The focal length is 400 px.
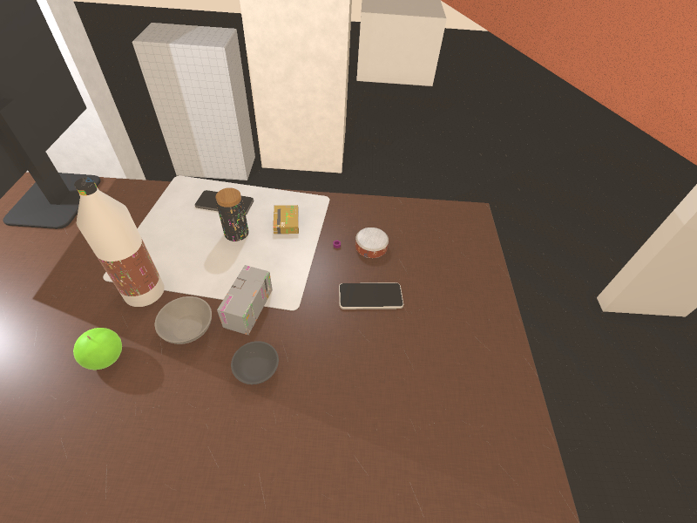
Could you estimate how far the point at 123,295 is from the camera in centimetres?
86.9

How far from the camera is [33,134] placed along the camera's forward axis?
3.216 ft

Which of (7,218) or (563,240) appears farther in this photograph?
(563,240)

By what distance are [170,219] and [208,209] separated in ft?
0.34

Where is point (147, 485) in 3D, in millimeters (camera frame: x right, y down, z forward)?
(-336, 375, 670)

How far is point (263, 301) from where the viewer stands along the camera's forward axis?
902 mm

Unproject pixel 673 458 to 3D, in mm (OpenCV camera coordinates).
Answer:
(1317, 798, 1627)

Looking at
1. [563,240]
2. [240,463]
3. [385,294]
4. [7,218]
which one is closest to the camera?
[240,463]

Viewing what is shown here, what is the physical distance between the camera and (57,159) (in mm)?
1944

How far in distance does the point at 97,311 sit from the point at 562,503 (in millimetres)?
989

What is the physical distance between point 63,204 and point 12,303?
321 millimetres

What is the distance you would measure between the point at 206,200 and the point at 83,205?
0.43 m

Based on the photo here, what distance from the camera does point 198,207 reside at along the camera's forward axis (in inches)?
43.83

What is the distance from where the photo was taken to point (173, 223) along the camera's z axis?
3.517 ft

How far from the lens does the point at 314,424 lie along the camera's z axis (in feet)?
2.46

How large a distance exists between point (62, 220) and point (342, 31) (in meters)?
1.66

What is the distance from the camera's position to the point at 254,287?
861 millimetres

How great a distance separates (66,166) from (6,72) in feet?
3.95

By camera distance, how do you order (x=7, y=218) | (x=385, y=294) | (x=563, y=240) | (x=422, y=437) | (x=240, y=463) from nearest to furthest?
(x=240, y=463) < (x=422, y=437) < (x=385, y=294) < (x=7, y=218) < (x=563, y=240)

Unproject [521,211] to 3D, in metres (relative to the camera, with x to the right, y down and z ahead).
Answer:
(1.117, -0.324, 2.588)

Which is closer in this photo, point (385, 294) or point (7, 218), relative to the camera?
point (385, 294)

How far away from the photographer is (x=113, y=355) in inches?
30.49
